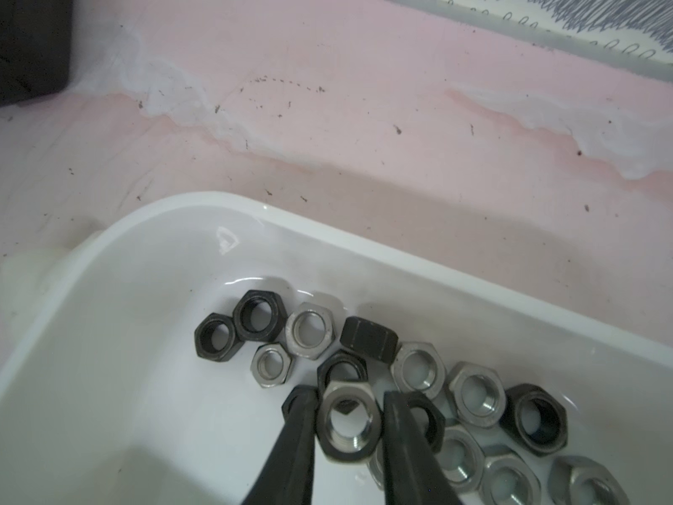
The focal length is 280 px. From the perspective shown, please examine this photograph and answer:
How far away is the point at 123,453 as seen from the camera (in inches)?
5.46

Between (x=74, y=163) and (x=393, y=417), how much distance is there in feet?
0.802

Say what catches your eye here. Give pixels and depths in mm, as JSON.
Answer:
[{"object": "box", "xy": [339, 238], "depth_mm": 99}]

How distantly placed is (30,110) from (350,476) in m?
0.310

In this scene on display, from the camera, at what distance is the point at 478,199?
0.169 meters

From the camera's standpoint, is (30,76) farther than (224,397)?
Yes

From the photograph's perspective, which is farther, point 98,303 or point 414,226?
point 414,226

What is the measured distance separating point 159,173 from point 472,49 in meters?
0.237

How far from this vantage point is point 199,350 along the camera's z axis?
0.140 metres

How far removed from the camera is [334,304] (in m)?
0.152

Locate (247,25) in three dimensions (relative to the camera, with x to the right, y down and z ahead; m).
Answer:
(-0.071, -0.170, 0.227)

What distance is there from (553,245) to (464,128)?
0.288 ft

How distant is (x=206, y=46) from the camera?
0.727 ft

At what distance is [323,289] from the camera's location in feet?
0.502

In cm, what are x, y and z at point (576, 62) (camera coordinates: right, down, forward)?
(17.4, -12.8, 19.6)

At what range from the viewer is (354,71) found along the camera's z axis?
205 millimetres

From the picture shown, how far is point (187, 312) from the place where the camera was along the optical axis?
15.6 cm

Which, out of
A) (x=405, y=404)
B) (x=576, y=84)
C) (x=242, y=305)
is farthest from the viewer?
(x=576, y=84)
